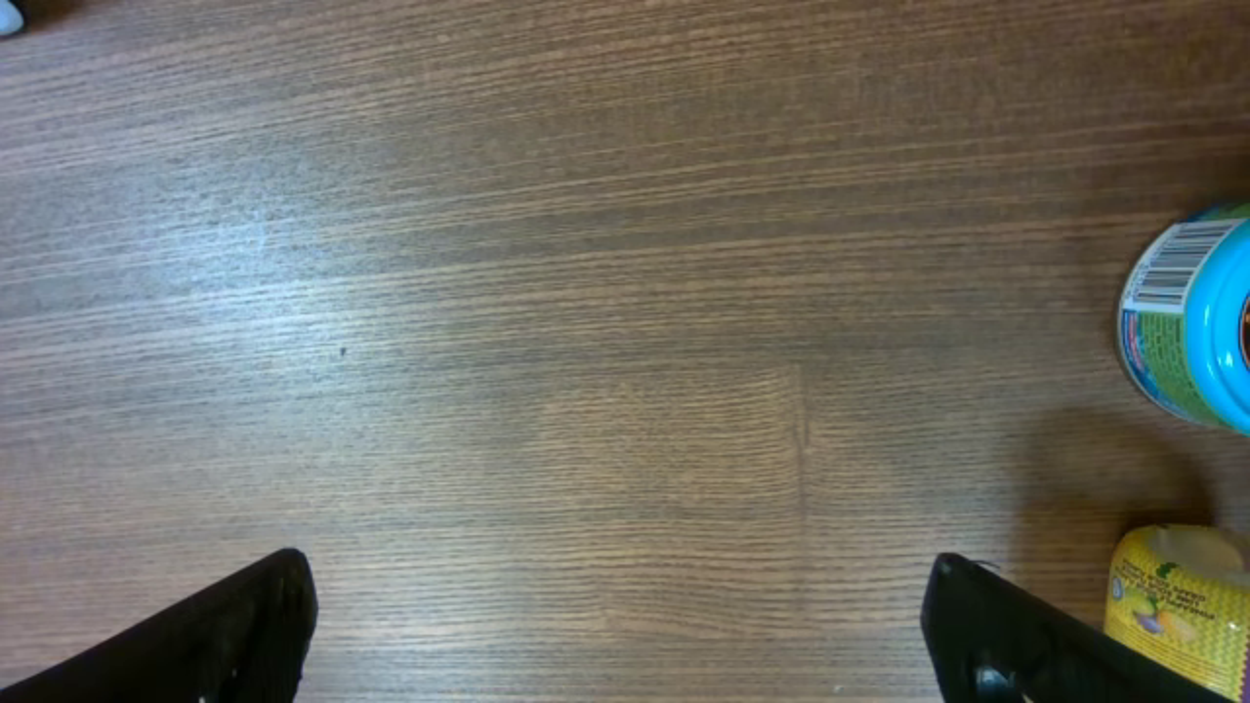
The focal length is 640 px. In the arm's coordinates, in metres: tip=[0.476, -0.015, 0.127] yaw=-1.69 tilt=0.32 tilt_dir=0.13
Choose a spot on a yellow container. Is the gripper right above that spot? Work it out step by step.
Yellow container: pixel (1178, 594)
Going straight down, the gripper lands at: (651, 402)
Gap right in the picture ≈ 0.151 m
Gap up in the picture ≈ -0.043 m
Picture right, in the arm's axes = (cos(yaw), sin(yaw)) = (cos(-1.69), sin(-1.69)) = (-0.119, -0.993)
Picture up, in the arm's axes = (-sin(yaw), cos(yaw)) = (0.993, -0.119)
Move = gap right × picture right + gap up × picture up = 0.151 × (-0.119, -0.993) + (-0.043) × (0.993, -0.119) = (-0.061, -0.145) m
Target = tip + move = (0.476, -0.015) + (-0.061, -0.145) = (0.415, -0.160) m
Distance to move = √((-0.061)² + (-0.145)²) = 0.157 m
Lined up (within 0.02 m)? 0.157 ≥ 0.02, so no
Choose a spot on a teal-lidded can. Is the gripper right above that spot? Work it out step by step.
Teal-lidded can: pixel (1186, 289)
Going straight down, the gripper lands at: (651, 402)
Gap right in the picture ≈ 0.153 m
Gap up in the picture ≈ 0.043 m
Picture right, in the arm's axes = (cos(yaw), sin(yaw)) = (cos(-1.69), sin(-1.69)) = (-0.119, -0.993)
Picture up, in the arm's axes = (-sin(yaw), cos(yaw)) = (0.993, -0.119)
Move = gap right × picture right + gap up × picture up = 0.153 × (-0.119, -0.993) + 0.043 × (0.993, -0.119) = (0.024, -0.157) m
Target = tip + move = (0.476, -0.015) + (0.024, -0.157) = (0.500, -0.172) m
Distance to move = √(0.024² + (-0.157)²) = 0.159 m
Lined up (within 0.02 m)? 0.159 ≥ 0.02, so no
